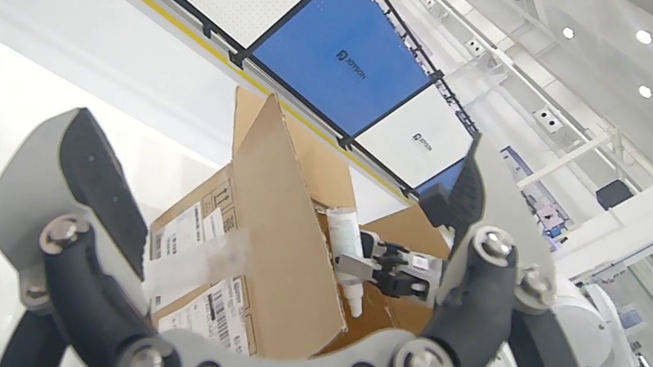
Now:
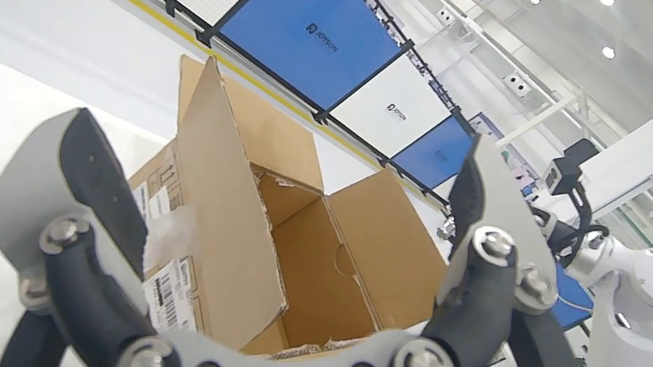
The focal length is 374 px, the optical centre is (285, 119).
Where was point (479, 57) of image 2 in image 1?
[509, 90]
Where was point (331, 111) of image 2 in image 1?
[357, 137]
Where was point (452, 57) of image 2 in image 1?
[481, 89]
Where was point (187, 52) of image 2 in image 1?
[220, 72]
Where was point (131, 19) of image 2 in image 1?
[170, 39]
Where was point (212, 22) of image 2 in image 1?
[245, 45]
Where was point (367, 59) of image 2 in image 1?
[396, 87]
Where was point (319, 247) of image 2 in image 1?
hidden
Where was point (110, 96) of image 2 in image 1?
[147, 111]
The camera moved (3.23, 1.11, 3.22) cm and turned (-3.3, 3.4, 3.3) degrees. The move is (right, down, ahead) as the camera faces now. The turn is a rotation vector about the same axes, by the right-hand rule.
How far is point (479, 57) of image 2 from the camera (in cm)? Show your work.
In image 1: (509, 90)
Lens distortion: small
Without the rotation = (509, 90) rotated by (3.3, -3.4, -3.3) degrees = (479, 58)
Shift in y = 58 - 57 = 1 px, too small to triangulate
Depth ≈ 766.3 cm
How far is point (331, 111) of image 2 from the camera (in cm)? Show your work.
In image 1: (357, 137)
Lens distortion: small
Without the rotation = (357, 137) rotated by (3.3, -3.4, -3.3) degrees = (334, 112)
Shift in x = 334 - 331 = 3 px, too small to triangulate
Depth ≈ 379.2 cm
